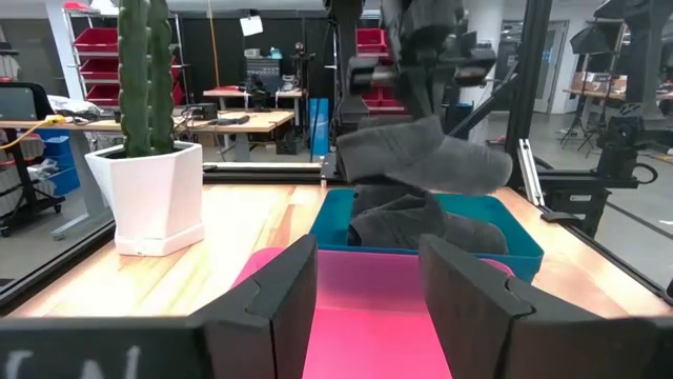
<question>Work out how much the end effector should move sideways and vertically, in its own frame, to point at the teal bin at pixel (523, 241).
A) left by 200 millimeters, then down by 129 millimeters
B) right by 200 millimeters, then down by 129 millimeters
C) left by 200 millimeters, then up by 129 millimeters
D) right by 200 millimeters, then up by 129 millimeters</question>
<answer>B</answer>
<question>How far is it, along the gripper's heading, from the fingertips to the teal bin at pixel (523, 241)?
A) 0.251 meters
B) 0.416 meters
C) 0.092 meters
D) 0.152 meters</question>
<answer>A</answer>
